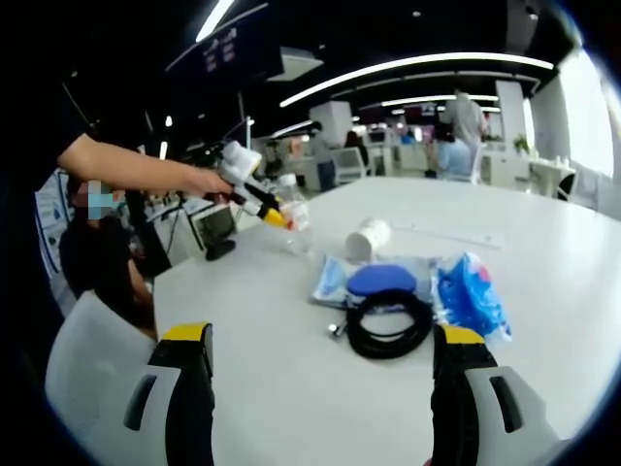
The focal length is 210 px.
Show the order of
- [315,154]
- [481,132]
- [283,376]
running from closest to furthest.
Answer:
1. [283,376]
2. [481,132]
3. [315,154]

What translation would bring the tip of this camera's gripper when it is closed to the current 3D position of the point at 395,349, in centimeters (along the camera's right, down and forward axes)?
(7.3, 7.1, 6.7)

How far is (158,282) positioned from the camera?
17.81 inches

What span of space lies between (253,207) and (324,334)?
0.271 metres

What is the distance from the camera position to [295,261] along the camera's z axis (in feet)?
1.437

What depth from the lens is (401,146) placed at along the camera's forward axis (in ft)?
13.482

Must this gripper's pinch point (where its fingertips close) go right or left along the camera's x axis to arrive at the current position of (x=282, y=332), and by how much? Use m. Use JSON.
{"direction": "left", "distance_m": 0.064}

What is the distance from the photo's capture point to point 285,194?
1.370 feet

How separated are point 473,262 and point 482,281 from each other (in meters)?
0.031

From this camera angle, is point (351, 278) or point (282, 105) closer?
point (351, 278)

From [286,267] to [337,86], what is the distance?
5919 mm

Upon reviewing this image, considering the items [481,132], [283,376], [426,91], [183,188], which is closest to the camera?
[283,376]

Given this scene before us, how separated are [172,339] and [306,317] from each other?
0.230 meters

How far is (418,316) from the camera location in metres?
0.226

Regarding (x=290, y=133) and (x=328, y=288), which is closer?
(x=328, y=288)

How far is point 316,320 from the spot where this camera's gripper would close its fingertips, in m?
0.162

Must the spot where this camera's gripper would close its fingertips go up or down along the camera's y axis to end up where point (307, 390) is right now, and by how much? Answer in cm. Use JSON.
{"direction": "down", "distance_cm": 11.2}

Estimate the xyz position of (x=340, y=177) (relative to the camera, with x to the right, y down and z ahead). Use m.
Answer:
(0.296, -0.877, 2.954)

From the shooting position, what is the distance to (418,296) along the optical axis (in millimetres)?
261

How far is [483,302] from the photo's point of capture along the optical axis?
0.183 metres

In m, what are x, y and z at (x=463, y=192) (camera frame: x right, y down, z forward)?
(0.563, -0.171, 0.653)

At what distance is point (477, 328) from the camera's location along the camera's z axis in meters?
0.161

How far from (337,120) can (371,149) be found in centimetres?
189.2

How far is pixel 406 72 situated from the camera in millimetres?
3387

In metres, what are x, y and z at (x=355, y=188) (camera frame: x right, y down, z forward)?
(0.168, -0.225, 0.946)

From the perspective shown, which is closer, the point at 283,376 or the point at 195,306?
the point at 283,376

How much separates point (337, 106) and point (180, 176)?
539.6cm
